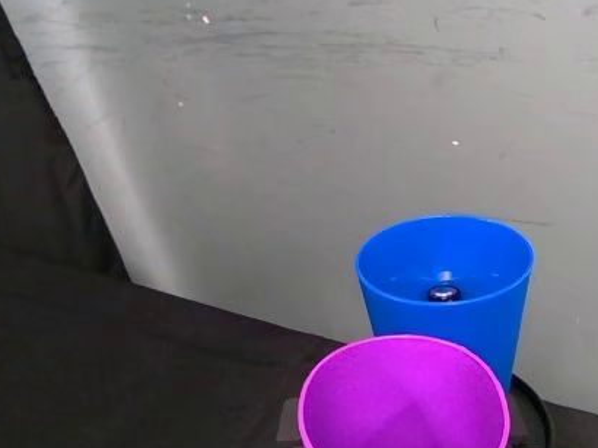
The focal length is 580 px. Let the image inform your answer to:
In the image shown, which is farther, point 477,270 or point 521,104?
point 521,104

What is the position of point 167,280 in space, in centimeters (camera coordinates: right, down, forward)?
(-24.4, 10.7, 110.4)

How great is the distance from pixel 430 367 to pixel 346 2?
1.814 feet

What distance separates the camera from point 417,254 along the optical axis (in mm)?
229

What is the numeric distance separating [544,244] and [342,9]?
34.5cm

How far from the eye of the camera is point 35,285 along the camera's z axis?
0.590m

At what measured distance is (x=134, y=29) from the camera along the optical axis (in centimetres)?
81.1

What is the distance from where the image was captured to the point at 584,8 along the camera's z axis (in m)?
0.491

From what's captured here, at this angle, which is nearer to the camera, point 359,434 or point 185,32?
point 359,434

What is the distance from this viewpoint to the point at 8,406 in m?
0.444

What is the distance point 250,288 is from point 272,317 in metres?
0.064

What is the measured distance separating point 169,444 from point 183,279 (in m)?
0.707

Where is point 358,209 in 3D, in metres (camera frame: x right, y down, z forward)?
(0.079, -0.019, 0.754)

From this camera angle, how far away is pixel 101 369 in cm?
46.1

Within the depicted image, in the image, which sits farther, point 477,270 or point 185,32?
point 185,32

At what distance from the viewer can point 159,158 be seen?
92.4 centimetres

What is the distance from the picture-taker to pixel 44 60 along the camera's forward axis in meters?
0.942

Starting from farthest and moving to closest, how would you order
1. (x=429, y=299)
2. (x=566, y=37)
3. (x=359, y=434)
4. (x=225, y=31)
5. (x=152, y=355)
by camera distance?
(x=225, y=31), (x=566, y=37), (x=152, y=355), (x=429, y=299), (x=359, y=434)

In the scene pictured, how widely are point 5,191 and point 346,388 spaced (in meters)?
0.835

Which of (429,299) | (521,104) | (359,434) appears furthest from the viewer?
(521,104)

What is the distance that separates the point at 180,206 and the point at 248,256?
14.2 cm

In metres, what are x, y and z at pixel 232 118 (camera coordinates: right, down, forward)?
(-0.088, -0.142, 0.794)

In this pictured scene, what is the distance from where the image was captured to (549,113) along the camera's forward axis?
21.73 inches
